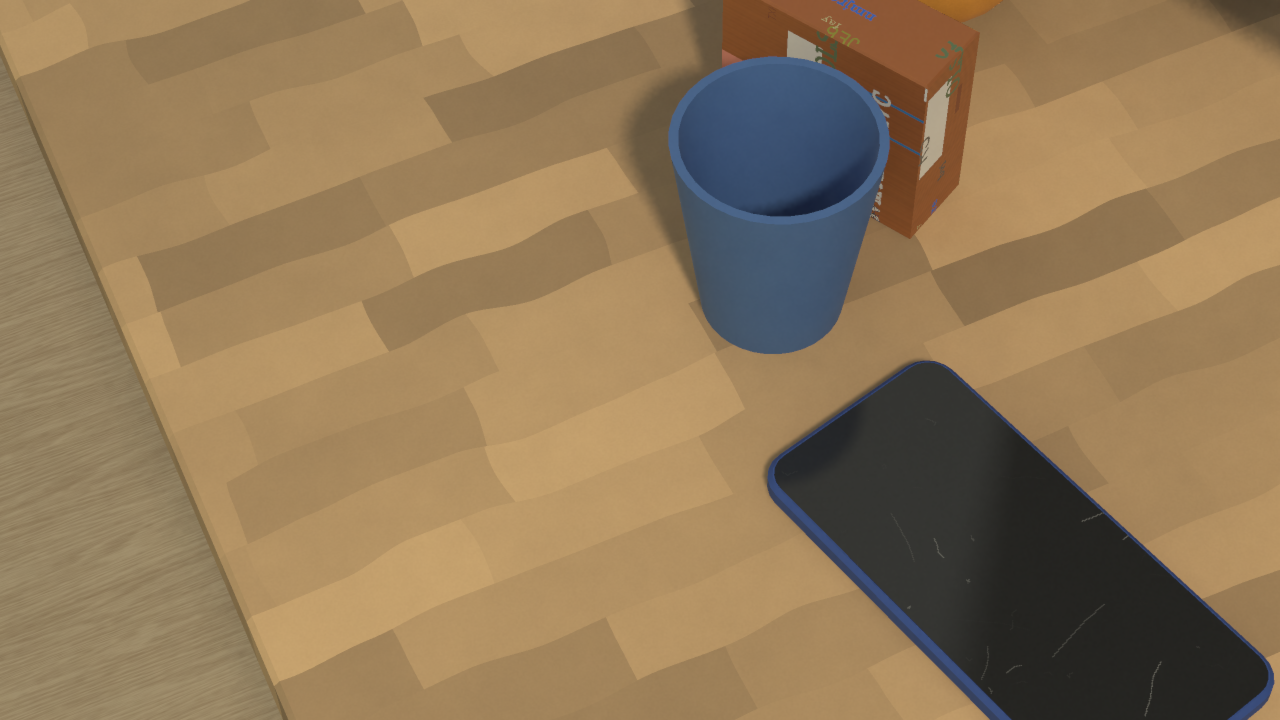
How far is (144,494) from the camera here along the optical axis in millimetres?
1863

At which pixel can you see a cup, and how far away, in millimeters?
(776,167), 793 millimeters

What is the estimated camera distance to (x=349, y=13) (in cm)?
88.6

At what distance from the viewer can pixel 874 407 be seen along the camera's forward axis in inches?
30.38

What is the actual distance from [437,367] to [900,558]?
0.540 feet

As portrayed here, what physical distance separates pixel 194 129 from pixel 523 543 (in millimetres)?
208

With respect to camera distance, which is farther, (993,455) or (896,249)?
(896,249)

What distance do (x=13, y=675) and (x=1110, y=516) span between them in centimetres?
120.1

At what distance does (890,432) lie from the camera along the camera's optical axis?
0.766 meters

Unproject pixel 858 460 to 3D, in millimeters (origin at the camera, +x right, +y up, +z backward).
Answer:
(68, -31, -760)

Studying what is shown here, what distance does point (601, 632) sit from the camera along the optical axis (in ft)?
2.413

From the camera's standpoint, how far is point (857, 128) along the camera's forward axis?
76.1 cm

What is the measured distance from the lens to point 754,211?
80.6cm

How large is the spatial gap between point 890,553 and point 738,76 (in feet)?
0.509

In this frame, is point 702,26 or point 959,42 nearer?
point 959,42

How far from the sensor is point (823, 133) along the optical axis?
0.776 m

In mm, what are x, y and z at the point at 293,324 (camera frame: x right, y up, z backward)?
(-114, 12, -805)
